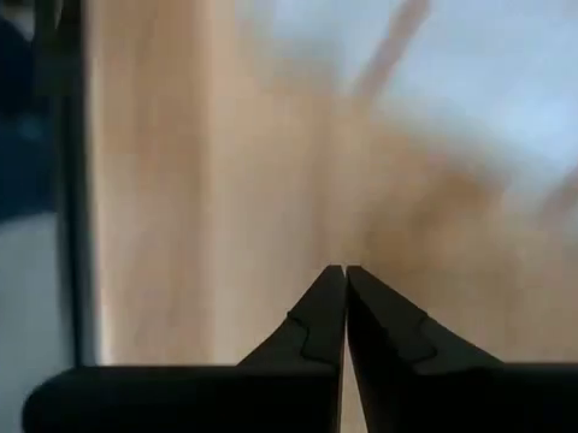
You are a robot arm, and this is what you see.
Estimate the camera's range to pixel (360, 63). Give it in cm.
roughly 11.7 centimetres
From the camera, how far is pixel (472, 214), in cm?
roughly 10.7 centimetres
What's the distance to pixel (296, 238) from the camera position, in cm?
roughly 12.7 centimetres
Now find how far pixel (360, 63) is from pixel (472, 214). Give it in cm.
roughly 5.6 centimetres
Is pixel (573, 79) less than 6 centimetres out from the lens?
no
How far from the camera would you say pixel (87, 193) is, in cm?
roughly 16.0 centimetres
